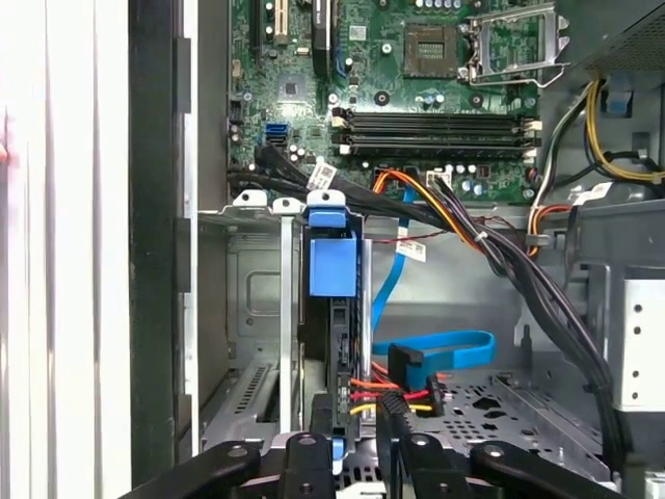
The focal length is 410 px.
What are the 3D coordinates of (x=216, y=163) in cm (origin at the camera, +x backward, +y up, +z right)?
(-29.2, 6.5, -8.1)

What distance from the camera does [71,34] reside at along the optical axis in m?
0.345

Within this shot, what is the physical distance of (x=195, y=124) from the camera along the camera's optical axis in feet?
0.577

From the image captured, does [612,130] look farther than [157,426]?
Yes

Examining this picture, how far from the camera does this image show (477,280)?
35.1cm

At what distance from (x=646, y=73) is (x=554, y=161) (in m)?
0.087

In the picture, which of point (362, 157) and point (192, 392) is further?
point (362, 157)

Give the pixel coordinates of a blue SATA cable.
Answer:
[448, 348]

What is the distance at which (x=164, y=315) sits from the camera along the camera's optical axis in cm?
17.2

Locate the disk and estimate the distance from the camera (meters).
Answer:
(335, 313), 0.197 meters

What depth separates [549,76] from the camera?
0.316 metres

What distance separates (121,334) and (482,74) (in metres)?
0.367

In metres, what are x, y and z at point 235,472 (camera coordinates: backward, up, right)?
(-0.098, -0.052, -0.023)

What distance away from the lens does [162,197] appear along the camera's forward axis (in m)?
0.170

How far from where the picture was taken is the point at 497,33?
0.327 metres

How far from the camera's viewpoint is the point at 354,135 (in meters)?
0.324

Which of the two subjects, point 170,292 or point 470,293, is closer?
point 170,292

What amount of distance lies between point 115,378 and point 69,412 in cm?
5.0

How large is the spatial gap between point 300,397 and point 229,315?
16.4 centimetres
